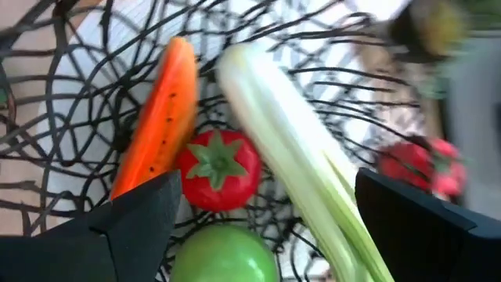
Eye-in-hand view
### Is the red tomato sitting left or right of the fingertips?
left

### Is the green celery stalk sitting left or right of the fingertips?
right

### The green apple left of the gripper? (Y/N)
Y

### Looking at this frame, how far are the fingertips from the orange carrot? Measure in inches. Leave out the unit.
4.0

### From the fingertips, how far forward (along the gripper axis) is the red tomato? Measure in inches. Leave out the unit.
2.8

